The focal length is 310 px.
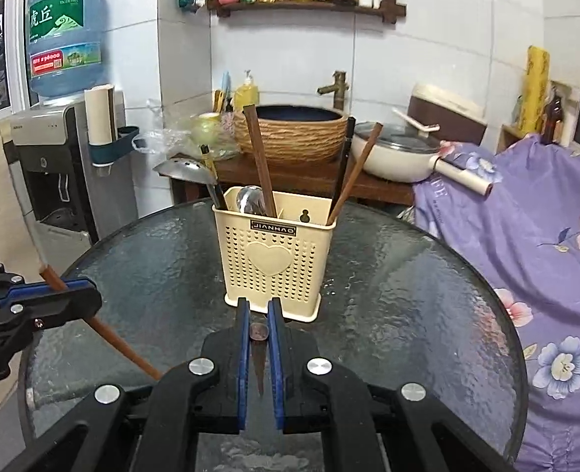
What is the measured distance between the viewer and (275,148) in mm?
873

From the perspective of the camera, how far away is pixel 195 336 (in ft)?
1.255

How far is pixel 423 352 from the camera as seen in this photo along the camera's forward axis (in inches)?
14.86

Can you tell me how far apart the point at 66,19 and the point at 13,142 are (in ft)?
1.547

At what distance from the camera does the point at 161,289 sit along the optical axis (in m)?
0.451

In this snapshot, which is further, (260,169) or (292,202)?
(292,202)

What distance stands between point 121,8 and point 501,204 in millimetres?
1309

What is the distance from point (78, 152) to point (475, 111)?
1321 millimetres

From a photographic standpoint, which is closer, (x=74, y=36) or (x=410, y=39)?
(x=74, y=36)

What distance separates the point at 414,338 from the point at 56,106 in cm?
104.8

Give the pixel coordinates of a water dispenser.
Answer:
[58,165]

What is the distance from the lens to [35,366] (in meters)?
0.282

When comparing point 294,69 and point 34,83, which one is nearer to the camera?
point 34,83

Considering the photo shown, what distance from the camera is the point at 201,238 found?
58.3cm

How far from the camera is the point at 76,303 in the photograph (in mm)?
130

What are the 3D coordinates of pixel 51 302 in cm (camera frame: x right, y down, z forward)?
(-12.1, 3.6, 11.9)

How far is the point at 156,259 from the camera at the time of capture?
513 mm

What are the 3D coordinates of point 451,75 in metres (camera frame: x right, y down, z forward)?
(0.683, -0.644, 1.005)
